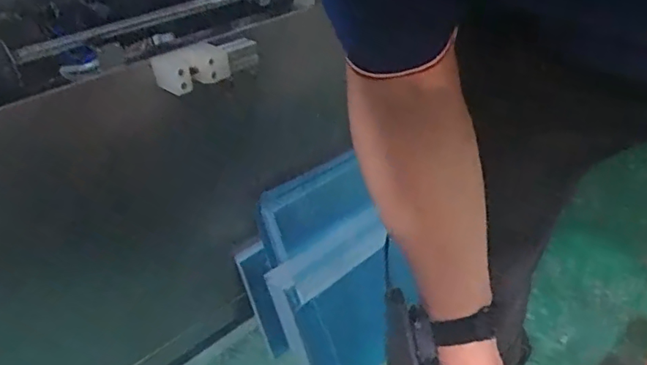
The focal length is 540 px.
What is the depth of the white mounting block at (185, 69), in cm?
77.2
